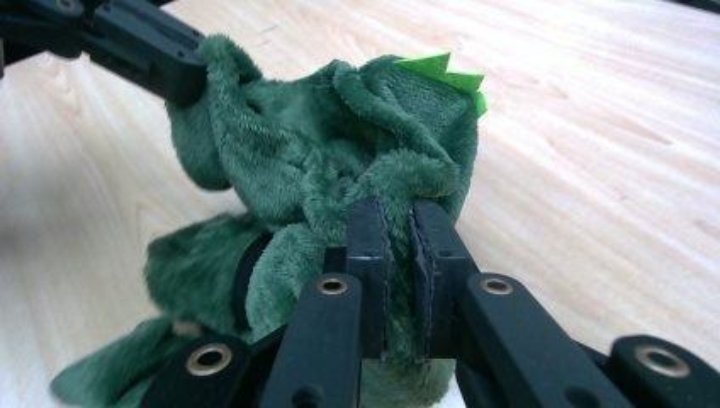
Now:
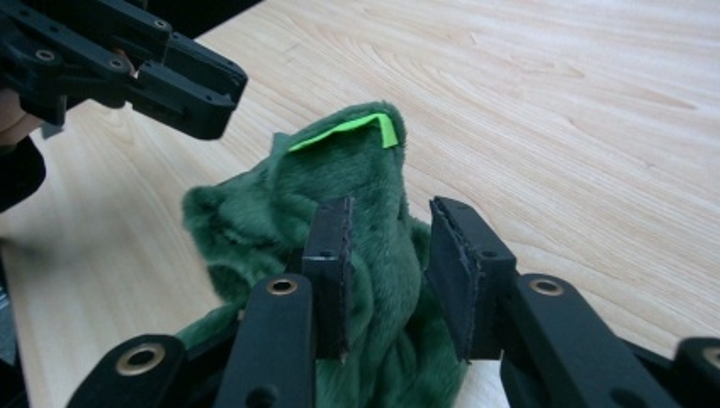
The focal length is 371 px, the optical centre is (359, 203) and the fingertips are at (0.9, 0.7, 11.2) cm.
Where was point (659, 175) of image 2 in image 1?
[631, 210]
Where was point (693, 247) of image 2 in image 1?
[658, 288]
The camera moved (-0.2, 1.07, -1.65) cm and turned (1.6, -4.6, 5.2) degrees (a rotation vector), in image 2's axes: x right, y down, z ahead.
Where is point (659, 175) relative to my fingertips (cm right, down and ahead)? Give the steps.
Match in image 1: (631, 210)
Lens distortion: small
Corrected for the turn = (631, 210) rotated by (-1.6, 4.6, -5.2) degrees = (680, 193)
Parallax in x = 680 - 659 = 21 px
Pixels from centre = 680 - 359 = 321 px
Depth = (focal length * move right - pixels from centre * move ahead) / parallax = (371 * (-0.2) - 321 * (-1.65)) / 21 = (-74.2 - (-529.65)) / 21 = 455.45 / 21 = 21.7 cm
Right of the camera: about 17.8 cm
Down from the camera: about -1.6 cm
From the fingertips = (right, down, depth) - fingertips = (17.8, -1.6, 21.7) - (0.9, 0.7, 11.2) = (16.9, -2.3, 10.5) cm
Between the fingers? no
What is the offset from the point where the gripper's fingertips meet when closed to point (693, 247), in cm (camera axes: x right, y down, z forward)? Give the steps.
Match in image 1: (658, 288)
Lens distortion: small
Corrected for the turn = (658, 288) rotated by (-1.6, 4.6, -5.2) degrees = (720, 275)
Parallax in y = 275 - 247 = 28 px
Pixels from centre = 275 - 203 = 72 px
Depth = (focal length * move down - pixels from centre * move ahead) / parallax = (371 * 1.07 - 72 * (-1.65)) / 28 = (396.97 - (-118.8)) / 28 = 515.77 / 28 = 18.4 cm
Right of the camera: about 16.8 cm
Down from the camera: about 2.2 cm
From the fingertips = (right, down, depth) - fingertips = (16.8, 2.2, 18.4) - (0.9, 0.7, 11.2) = (15.9, 1.5, 7.2) cm
Between the fingers? no
